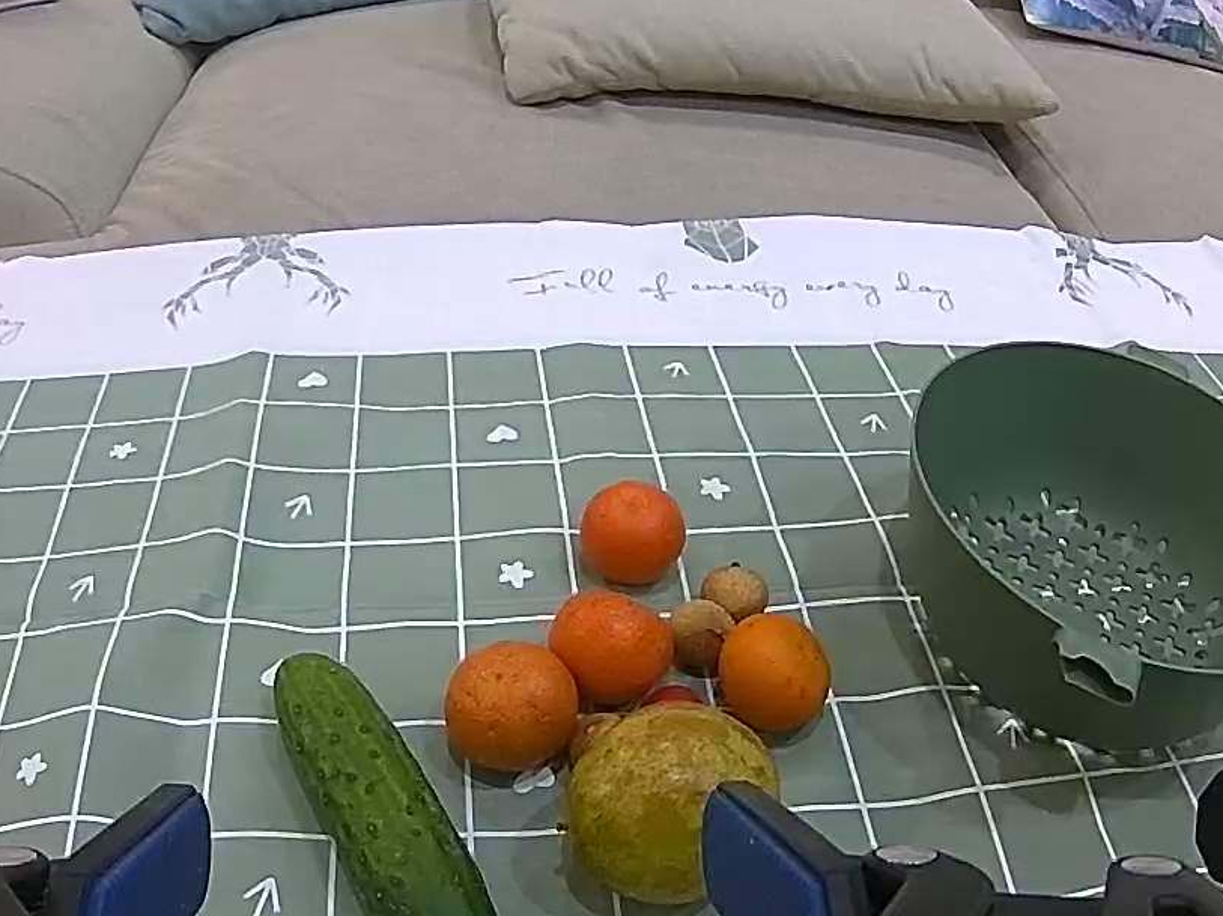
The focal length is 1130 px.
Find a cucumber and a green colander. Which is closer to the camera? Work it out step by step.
Cucumber: at (412, 873), depth ≈ 32.5 cm
Green colander: at (1122, 560), depth ≈ 45.5 cm
Compare the depths: 32.5 < 45.5
Closer to the camera: cucumber
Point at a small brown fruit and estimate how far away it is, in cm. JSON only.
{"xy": [730, 587], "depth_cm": 42.7}
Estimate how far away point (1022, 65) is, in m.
0.766
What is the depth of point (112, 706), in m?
0.409
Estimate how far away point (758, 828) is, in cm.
12.3
